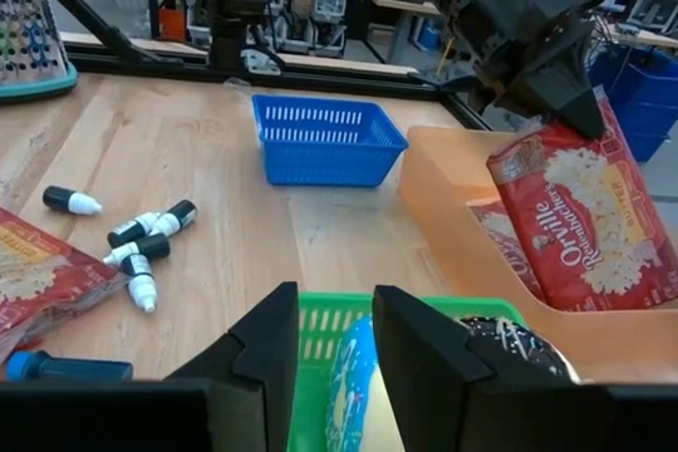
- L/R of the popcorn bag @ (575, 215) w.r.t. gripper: Right.
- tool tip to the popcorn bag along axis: 18.7 cm.
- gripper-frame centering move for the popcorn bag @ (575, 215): 19.7 cm right / 4.0 cm down.
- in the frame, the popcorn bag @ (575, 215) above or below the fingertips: Above.
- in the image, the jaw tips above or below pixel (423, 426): Above.
